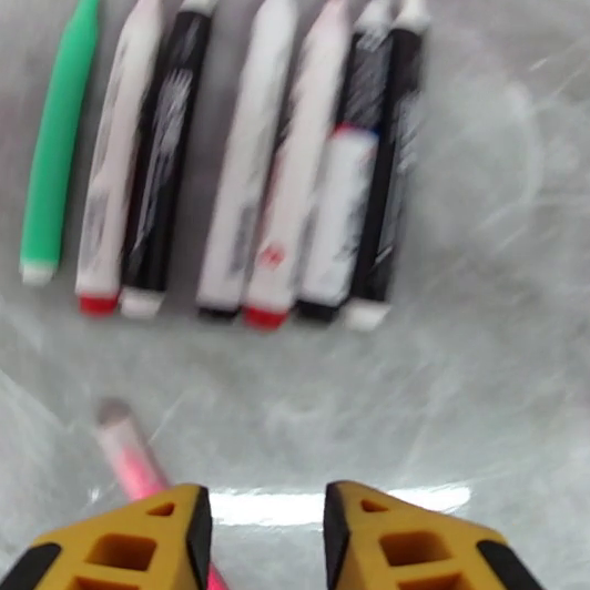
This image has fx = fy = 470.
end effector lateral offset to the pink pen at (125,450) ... left: 56 millimetres
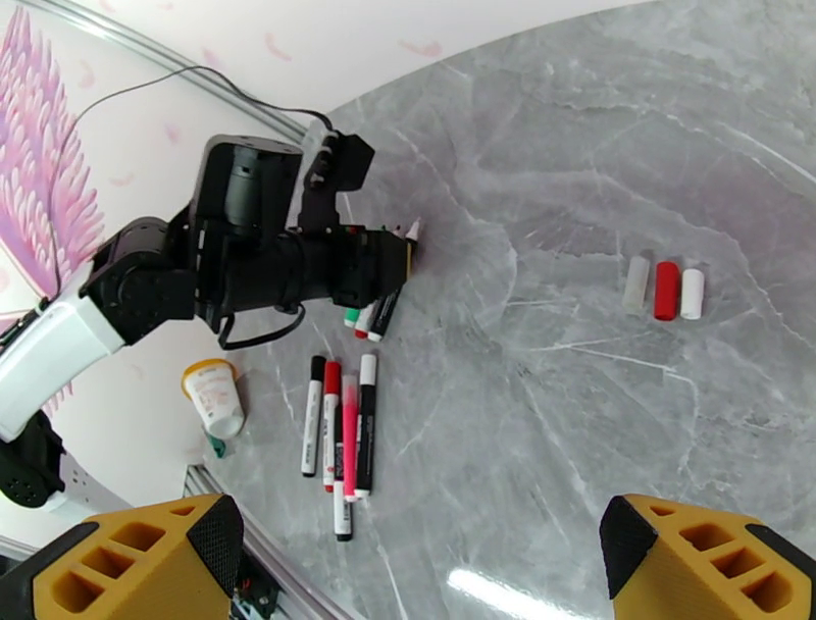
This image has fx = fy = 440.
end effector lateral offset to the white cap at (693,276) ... right: 180 millimetres
